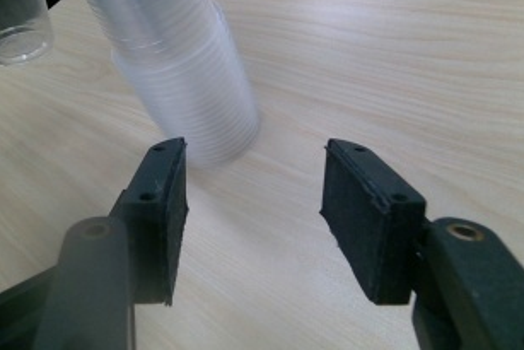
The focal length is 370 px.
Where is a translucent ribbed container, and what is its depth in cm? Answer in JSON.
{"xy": [176, 60], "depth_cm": 19.7}
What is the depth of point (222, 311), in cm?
20.2
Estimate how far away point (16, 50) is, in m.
0.230
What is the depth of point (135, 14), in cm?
18.0
